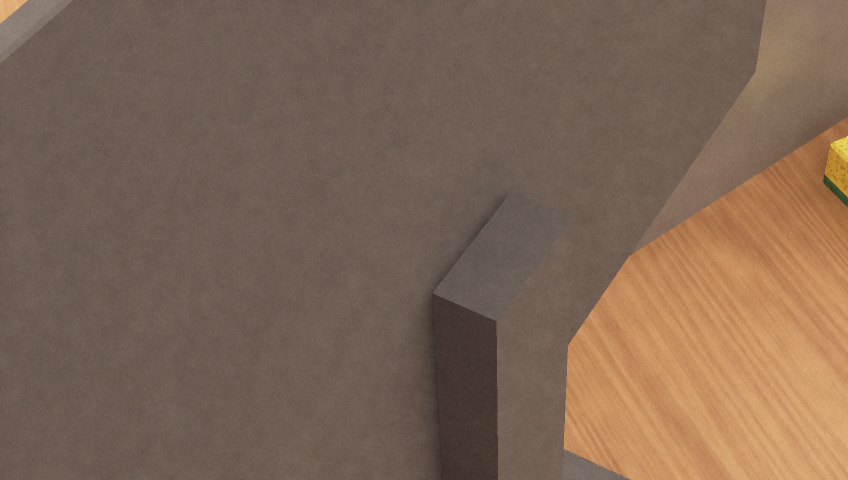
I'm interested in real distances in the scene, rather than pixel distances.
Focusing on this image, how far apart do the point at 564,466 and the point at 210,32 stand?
49.2 cm

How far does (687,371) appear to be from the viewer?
860 millimetres

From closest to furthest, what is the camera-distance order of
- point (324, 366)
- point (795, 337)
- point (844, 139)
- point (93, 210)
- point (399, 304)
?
point (93, 210) < point (324, 366) < point (399, 304) < point (795, 337) < point (844, 139)

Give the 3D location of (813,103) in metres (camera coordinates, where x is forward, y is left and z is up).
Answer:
(0.950, -0.234, 0.082)

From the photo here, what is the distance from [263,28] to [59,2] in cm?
7.6

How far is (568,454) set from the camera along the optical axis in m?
0.81

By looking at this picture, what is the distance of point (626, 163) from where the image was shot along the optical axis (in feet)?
2.24

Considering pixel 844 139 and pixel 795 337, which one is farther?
pixel 844 139

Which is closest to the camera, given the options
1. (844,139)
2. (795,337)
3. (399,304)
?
(399,304)

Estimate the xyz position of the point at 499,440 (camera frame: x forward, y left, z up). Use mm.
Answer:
(578, -28, -73)

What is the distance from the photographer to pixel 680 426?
83.5 centimetres

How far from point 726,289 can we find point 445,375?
1.216 ft

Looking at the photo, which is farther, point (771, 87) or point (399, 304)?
point (771, 87)

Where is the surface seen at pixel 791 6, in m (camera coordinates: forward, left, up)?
(0.868, -0.201, 0.128)

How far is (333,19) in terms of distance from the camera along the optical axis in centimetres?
40.9

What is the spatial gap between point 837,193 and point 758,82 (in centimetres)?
9.5

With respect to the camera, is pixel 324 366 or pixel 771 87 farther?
pixel 771 87

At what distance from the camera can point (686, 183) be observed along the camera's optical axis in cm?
91.0

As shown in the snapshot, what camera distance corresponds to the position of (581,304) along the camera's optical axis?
70.2 centimetres

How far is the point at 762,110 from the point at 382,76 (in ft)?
1.69

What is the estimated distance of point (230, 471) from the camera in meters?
0.45

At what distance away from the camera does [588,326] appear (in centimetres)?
88.4
